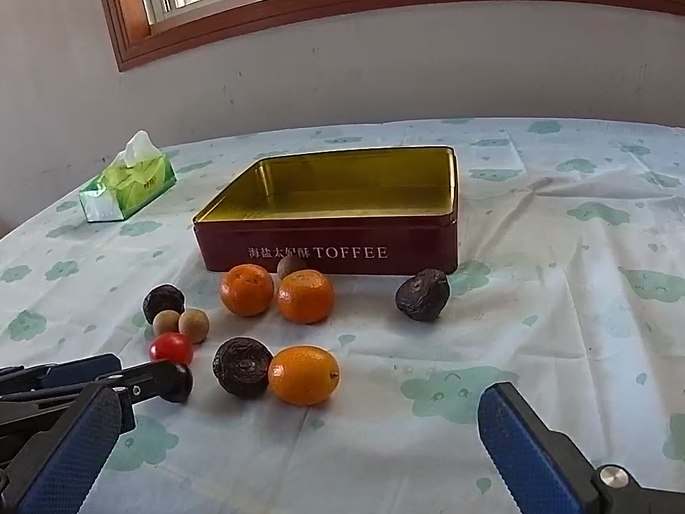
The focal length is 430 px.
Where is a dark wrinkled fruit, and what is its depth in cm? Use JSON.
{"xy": [423, 296], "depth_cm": 27.5}
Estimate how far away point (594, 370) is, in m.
0.207
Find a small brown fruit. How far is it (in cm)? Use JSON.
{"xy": [195, 322], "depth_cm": 30.8}
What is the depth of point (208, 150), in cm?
81.3
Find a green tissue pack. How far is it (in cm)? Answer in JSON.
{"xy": [140, 173], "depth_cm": 61.3}
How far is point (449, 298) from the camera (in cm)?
30.1
